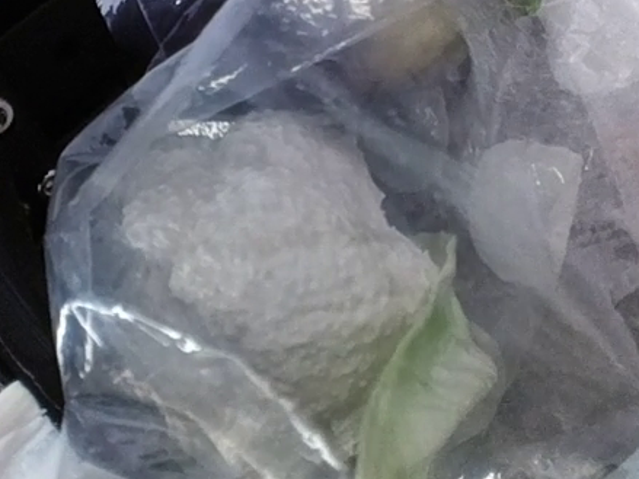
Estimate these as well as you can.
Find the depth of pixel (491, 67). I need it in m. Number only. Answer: 0.083
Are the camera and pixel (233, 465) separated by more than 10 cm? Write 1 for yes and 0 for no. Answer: 0
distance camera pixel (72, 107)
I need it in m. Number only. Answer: 0.100
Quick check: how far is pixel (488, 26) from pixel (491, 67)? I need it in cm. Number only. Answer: 0.8
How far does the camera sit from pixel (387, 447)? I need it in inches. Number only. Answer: 2.2
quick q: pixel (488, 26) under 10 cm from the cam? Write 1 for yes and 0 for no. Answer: 1
